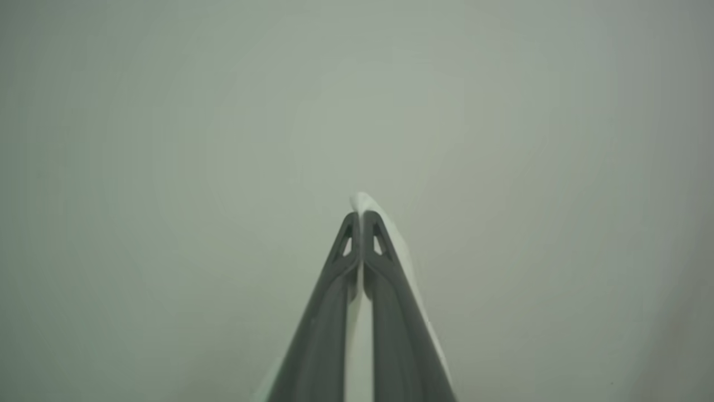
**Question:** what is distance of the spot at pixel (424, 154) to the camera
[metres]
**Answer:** around 0.414 m

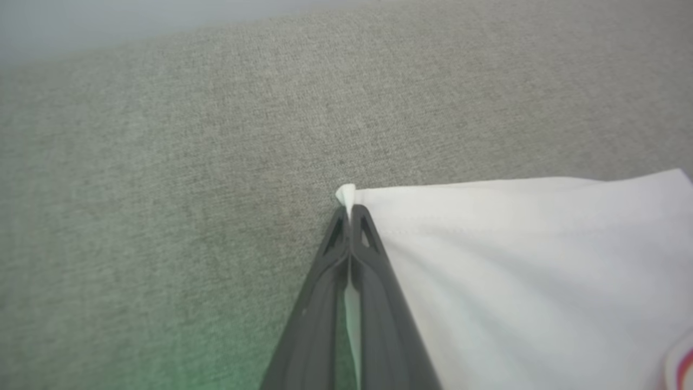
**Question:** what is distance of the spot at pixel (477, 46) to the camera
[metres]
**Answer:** around 0.123 m

